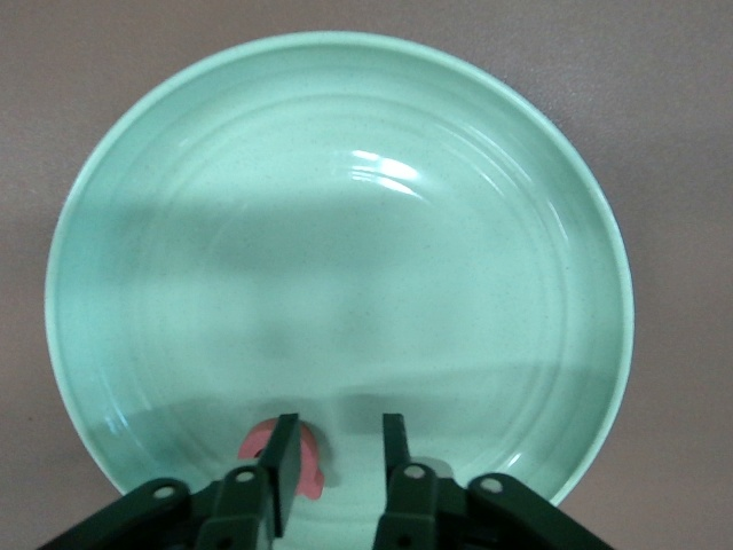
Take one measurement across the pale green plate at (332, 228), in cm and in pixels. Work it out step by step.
Actual size ≈ 19.1 cm
Opposite edges: (52, 356), (615, 222)
Apparent size = √((615 − 52)² + (356 − 222)²) = 579 px
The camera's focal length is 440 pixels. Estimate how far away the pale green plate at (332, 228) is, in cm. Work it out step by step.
Depth = focal length × actual size ÷ apparent size = 440 × 19.1 ÷ 579 = 14.5 cm
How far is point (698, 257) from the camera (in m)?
0.160
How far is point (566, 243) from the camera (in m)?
0.148
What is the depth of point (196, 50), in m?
0.152
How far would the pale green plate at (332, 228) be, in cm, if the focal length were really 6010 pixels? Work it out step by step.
Depth = focal length × actual size ÷ apparent size = 6010 × 19.1 ÷ 579 = 198.3 cm
